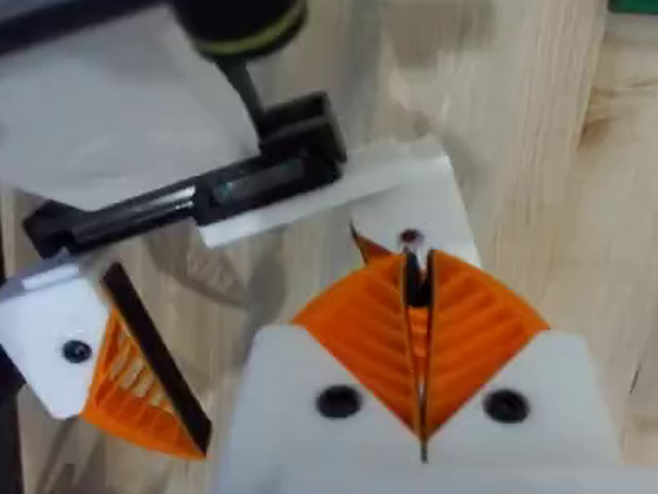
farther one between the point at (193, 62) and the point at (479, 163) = the point at (479, 163)
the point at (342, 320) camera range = 15.9 centimeters
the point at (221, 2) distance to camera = 8.2 centimeters
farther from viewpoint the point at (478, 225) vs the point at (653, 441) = the point at (653, 441)
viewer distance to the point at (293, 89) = 37.6 centimeters
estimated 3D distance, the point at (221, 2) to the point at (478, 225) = 34.5 centimeters
